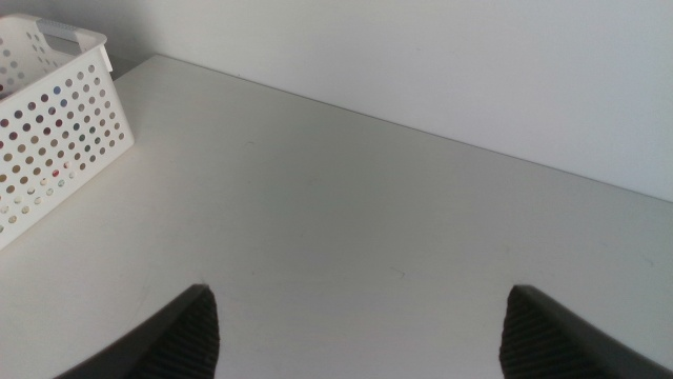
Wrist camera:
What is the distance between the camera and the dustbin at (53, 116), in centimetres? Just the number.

50

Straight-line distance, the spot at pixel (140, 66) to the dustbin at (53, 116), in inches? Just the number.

12

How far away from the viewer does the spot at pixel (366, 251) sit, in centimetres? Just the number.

48

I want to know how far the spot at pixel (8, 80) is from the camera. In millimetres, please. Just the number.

609

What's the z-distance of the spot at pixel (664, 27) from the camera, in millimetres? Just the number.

403

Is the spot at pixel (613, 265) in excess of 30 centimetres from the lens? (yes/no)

yes

